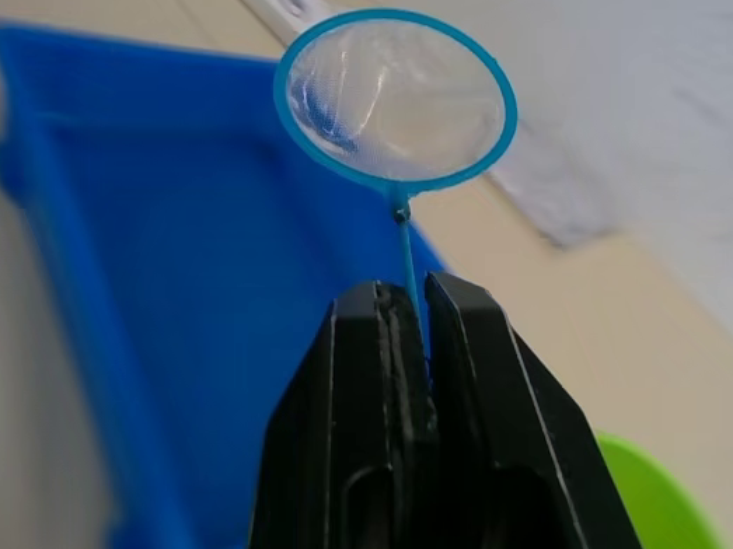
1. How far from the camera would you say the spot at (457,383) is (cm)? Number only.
7
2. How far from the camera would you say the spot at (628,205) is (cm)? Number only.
66
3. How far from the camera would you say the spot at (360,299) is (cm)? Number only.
8
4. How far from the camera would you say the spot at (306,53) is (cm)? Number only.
17
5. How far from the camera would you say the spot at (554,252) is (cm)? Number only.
53
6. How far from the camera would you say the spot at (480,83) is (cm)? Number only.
17
